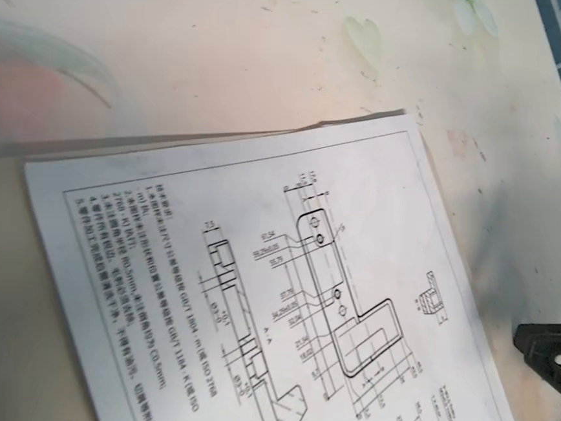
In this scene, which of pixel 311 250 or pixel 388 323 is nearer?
pixel 311 250

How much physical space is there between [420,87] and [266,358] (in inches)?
8.03

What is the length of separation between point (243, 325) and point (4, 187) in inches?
3.40

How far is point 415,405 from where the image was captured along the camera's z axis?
21.5cm

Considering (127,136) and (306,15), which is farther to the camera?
(306,15)

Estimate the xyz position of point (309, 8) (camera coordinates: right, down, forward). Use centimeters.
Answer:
(1.7, -10.3, 23.5)

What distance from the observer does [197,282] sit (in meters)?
0.16

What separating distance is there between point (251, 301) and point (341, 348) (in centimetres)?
5.1

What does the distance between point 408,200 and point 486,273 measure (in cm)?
9.0

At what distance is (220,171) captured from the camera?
178 mm

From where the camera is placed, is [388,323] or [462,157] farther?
[462,157]

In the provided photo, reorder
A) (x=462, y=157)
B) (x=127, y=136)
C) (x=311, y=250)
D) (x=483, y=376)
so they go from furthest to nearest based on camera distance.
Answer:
(x=462, y=157) > (x=483, y=376) > (x=311, y=250) > (x=127, y=136)

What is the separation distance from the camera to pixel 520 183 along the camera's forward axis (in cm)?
35.3

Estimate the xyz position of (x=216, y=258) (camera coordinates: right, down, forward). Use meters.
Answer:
(-0.022, 0.017, 0.168)

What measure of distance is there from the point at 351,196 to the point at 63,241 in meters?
0.13

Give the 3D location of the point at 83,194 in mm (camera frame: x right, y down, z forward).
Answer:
(-61, -5, 146)

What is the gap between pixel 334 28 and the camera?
0.24 meters

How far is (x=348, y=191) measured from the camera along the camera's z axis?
0.22 meters

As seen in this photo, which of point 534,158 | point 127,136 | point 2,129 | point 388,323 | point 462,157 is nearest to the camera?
point 2,129

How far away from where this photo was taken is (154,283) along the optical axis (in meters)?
0.15

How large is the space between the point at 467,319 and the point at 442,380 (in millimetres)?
46

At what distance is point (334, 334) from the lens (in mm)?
194

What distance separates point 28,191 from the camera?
138 millimetres
